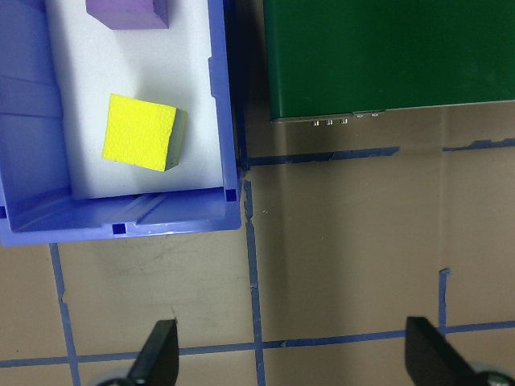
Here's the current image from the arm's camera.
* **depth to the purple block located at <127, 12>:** 33.0 cm
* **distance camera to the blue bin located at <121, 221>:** 30.8 cm
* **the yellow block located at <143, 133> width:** 5.9 cm
